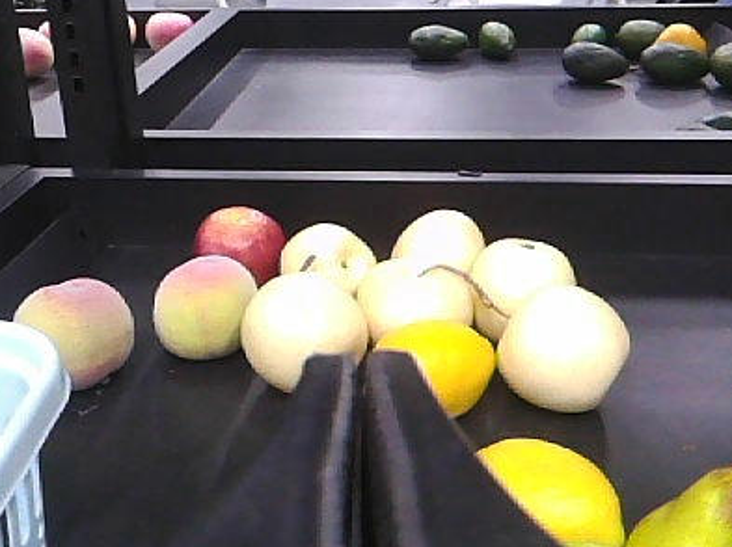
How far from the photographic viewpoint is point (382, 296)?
2.128 feet

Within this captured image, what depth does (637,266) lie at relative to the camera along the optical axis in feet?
2.663

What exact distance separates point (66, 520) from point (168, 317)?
0.167 m

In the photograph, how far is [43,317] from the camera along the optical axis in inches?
24.60

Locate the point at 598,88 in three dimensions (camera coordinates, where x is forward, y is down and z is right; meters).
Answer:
(1.313, -0.267, 0.334)

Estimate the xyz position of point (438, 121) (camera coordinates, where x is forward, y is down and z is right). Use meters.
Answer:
(1.182, -0.197, 0.094)

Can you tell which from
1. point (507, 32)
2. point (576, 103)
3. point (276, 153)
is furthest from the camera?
point (507, 32)

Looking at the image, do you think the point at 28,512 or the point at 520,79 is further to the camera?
the point at 520,79

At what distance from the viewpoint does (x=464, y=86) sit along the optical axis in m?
1.336

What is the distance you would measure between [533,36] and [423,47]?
209mm

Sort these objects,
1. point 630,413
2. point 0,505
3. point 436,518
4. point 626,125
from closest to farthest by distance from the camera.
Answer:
1. point 436,518
2. point 0,505
3. point 630,413
4. point 626,125

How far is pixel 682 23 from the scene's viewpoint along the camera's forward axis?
1.500 meters

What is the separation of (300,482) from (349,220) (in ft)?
2.483

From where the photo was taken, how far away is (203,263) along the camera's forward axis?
68.7cm

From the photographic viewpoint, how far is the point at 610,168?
35.72 inches

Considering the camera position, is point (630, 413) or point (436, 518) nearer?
point (436, 518)

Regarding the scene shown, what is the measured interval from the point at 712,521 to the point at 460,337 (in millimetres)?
215

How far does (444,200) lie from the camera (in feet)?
2.695

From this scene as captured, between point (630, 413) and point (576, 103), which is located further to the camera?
point (576, 103)

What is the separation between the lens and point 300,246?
0.707m

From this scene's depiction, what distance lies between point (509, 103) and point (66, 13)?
2.108 ft

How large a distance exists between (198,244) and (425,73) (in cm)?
75.2

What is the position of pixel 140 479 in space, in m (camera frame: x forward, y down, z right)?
(0.569, 0.123, -0.136)
